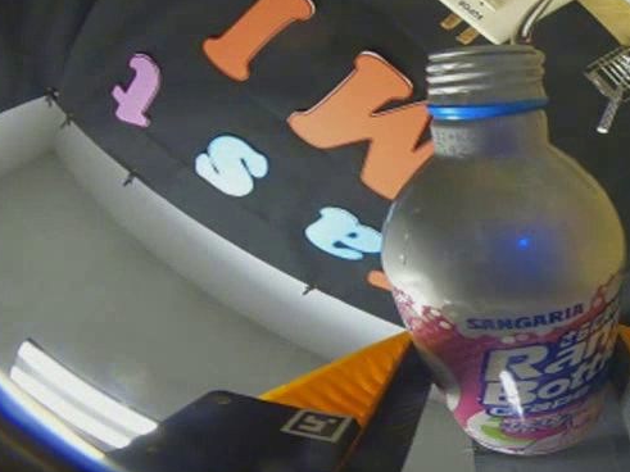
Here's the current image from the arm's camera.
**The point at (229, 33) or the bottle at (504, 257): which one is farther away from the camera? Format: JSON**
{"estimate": "point at (229, 33)"}

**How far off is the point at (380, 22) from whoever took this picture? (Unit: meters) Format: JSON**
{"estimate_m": 0.74}

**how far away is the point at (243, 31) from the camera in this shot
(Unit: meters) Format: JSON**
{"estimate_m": 0.83}

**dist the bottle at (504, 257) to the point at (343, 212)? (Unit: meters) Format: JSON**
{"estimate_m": 1.07}

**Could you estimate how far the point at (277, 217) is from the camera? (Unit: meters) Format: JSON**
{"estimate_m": 1.22}

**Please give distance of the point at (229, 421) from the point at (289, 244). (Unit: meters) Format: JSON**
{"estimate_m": 1.21}

